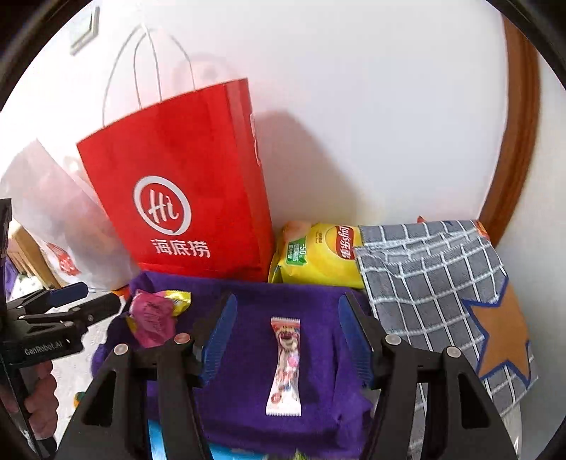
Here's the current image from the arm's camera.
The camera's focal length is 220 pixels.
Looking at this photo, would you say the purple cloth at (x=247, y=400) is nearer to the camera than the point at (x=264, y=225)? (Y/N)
Y
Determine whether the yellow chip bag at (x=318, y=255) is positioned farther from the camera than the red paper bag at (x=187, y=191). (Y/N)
Y
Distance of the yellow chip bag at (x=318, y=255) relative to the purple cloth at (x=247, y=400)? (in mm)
It comes to 212 mm.
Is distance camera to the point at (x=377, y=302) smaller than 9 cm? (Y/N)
N
